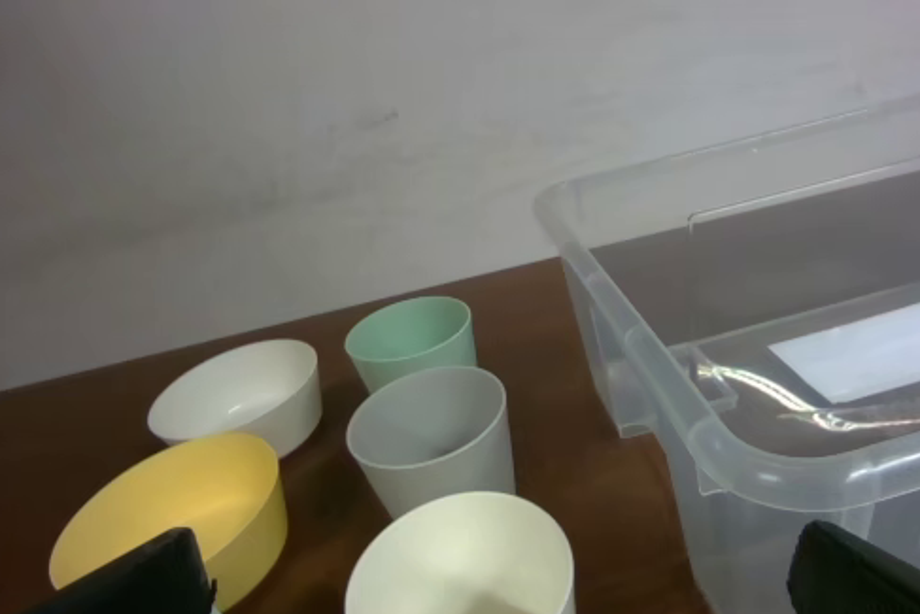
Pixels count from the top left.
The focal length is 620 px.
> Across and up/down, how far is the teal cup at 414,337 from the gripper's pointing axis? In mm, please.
left: 60 mm; down: 101 mm
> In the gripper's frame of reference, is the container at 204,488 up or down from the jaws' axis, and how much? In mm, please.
down: 180 mm
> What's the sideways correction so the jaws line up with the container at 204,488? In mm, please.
left: 190 mm
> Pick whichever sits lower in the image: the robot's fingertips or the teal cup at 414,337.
the robot's fingertips
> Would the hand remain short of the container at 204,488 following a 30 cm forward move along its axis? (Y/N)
N
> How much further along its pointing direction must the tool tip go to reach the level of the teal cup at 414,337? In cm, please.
about 28.9 cm
